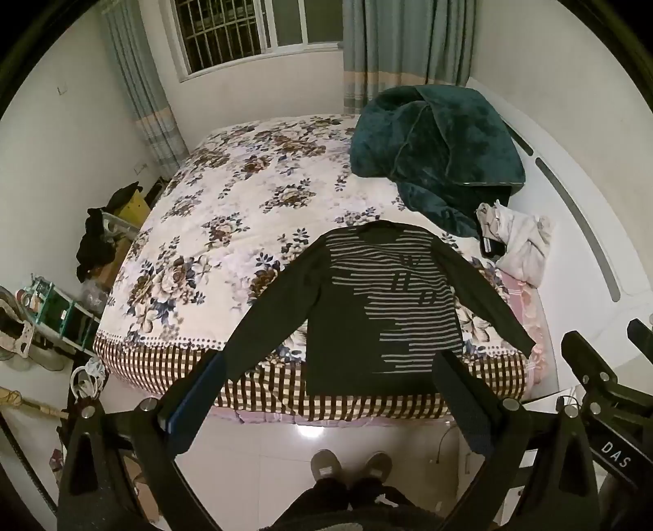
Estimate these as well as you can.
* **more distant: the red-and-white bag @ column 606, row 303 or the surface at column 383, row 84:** no red-and-white bag in this image
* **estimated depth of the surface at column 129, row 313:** 77.2 cm
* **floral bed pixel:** column 229, row 213
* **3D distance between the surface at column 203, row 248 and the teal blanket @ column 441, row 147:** 112.6 cm
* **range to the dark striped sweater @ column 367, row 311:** 75.0 cm
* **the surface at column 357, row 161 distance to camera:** 107.1 cm
